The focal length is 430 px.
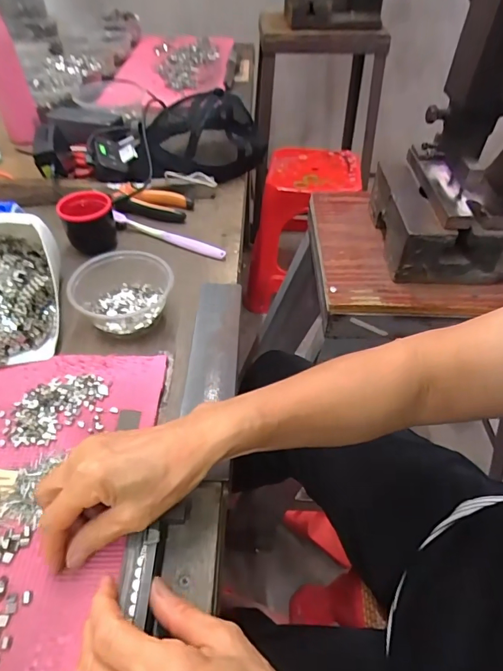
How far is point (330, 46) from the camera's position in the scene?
1.40 meters

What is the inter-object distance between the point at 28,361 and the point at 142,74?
89.3 cm

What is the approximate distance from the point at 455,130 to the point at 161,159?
0.42 m

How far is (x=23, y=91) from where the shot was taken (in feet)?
2.50

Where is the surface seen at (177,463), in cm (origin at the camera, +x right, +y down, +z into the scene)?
(-4.9, 8.6, 28.5)

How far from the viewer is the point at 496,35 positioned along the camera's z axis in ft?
1.43

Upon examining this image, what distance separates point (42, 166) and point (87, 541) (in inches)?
21.89

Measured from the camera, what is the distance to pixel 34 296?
45.1 centimetres

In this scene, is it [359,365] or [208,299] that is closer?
[359,365]

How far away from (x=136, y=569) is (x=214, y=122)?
70.4 centimetres

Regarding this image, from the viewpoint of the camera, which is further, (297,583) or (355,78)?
(355,78)

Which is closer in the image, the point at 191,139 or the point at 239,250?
the point at 239,250

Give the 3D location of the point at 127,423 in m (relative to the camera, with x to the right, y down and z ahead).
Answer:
(-0.112, 0.079, 0.384)

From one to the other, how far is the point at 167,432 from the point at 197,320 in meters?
0.19

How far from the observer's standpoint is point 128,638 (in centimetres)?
22.2

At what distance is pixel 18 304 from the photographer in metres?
0.44

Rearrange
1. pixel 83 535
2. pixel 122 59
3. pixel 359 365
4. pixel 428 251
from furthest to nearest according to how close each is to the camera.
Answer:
pixel 122 59, pixel 428 251, pixel 359 365, pixel 83 535

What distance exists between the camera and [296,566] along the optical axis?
3.110ft

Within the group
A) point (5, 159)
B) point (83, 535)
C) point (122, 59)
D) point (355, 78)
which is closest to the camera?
point (83, 535)

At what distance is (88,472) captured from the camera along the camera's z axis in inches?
10.64

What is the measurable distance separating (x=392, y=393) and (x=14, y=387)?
0.35m

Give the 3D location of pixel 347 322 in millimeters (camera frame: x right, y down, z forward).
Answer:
(130, -18, 579)

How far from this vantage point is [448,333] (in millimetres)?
356
